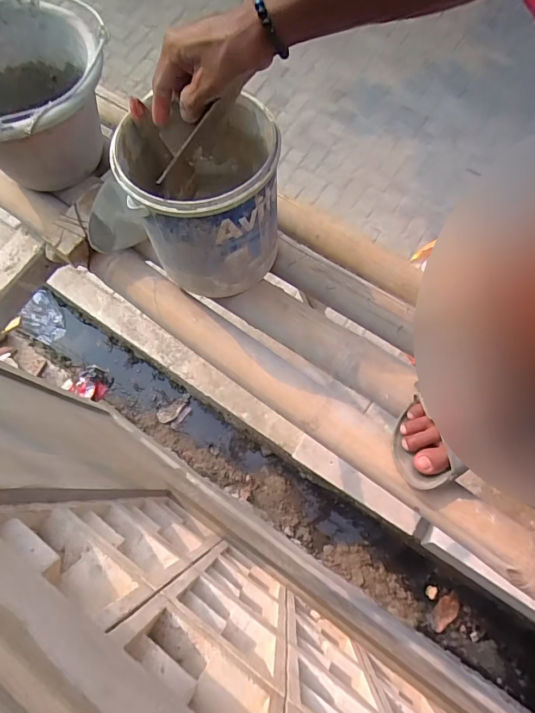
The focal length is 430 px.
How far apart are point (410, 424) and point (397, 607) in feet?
5.76

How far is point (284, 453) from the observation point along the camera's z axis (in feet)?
6.35

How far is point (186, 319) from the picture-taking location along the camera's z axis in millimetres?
593

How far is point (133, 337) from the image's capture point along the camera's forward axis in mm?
1994

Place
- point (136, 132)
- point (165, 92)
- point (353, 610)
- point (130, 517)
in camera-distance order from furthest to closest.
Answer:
point (353, 610) > point (130, 517) > point (136, 132) > point (165, 92)

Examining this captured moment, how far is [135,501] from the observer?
2.876 feet

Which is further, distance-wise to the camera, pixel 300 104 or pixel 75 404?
pixel 300 104

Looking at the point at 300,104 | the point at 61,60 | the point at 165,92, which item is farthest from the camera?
the point at 300,104

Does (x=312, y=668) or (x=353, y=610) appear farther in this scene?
(x=353, y=610)

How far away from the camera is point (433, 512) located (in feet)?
1.66

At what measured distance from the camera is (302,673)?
0.63 metres

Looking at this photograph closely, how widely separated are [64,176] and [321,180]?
65.41 inches

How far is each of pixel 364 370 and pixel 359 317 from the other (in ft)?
0.29

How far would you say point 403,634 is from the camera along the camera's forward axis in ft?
4.75

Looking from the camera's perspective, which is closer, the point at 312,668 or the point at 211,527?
the point at 312,668

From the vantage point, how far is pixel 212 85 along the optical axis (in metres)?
0.38

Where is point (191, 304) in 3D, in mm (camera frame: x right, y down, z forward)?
(-108, -74, 600)

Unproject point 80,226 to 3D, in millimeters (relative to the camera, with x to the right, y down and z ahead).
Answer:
(-262, -183, 597)

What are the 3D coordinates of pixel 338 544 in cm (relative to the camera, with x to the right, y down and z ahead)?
(34.1, 89.9, 202.9)

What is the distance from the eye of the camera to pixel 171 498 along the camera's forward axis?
43.58 inches

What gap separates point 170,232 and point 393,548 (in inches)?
77.64

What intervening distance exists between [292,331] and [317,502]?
1.68 meters

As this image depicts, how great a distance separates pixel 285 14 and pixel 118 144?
0.22 meters
